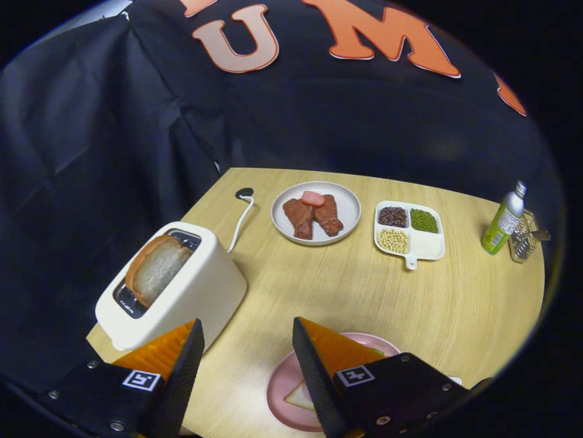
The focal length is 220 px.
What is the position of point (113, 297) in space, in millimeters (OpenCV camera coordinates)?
(-233, 119, 201)

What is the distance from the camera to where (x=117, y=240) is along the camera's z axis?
0.69 meters

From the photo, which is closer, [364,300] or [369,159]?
[364,300]

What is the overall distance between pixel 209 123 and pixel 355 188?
71.8cm

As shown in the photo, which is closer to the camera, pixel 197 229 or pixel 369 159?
pixel 197 229

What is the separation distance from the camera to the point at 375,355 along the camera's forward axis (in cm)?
8.3

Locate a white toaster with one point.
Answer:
[177,295]

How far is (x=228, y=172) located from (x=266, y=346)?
2.277ft

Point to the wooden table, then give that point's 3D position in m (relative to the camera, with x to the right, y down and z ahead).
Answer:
[413, 305], at (0.218, 0.157, 0.304)

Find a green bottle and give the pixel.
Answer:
[504, 222]

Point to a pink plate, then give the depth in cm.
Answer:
(284,391), 20.8 cm

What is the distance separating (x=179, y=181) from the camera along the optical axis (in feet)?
3.05

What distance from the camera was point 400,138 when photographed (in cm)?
54.2

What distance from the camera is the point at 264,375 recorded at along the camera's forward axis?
0.24 m

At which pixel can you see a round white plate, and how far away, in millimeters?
(348, 212), 493 millimeters

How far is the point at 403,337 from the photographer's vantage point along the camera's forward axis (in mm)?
263

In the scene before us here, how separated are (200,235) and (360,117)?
57.3 cm

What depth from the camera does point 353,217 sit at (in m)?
0.47

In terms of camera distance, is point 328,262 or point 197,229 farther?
point 328,262

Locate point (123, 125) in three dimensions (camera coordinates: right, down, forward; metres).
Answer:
(-0.688, -0.495, 0.653)

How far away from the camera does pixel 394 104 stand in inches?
18.46

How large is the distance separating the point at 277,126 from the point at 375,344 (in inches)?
30.86
